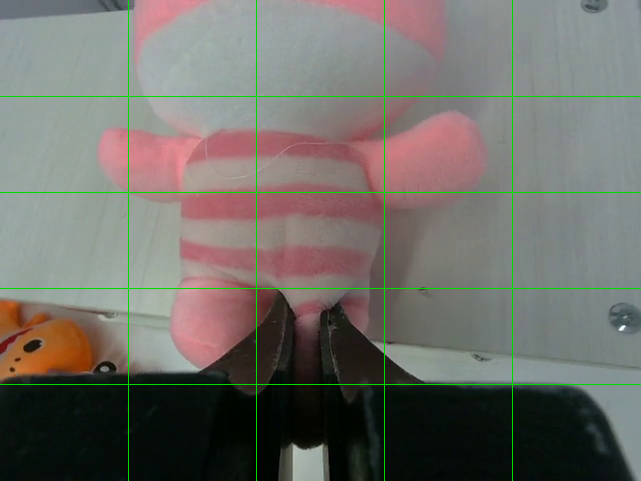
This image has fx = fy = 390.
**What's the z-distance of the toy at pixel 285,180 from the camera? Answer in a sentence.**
The toy at pixel 285,180 lies at roughly 0.124 m from the camera.

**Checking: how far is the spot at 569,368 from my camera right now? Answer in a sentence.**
The spot at 569,368 has a depth from the camera of 0.454 m.

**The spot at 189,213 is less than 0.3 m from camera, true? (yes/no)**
Yes.

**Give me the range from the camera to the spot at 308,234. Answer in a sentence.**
The photo places the spot at 308,234 at a depth of 0.122 m.

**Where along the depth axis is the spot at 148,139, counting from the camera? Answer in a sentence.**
The spot at 148,139 lies at roughly 0.145 m from the camera.

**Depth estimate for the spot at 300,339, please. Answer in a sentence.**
The distance from the camera to the spot at 300,339 comes out to 0.095 m.

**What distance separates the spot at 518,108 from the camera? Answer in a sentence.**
From the lens, the spot at 518,108 is about 0.187 m away.

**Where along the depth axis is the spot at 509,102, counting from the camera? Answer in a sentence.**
From the viewpoint of this photo, the spot at 509,102 is 0.189 m away.

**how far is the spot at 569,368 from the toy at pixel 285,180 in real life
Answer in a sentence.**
Taking depth into account, the toy at pixel 285,180 and the spot at 569,368 are 0.476 m apart.

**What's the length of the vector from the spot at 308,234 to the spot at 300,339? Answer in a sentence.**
A string stretched from the spot at 308,234 to the spot at 300,339 would measure 0.037 m.

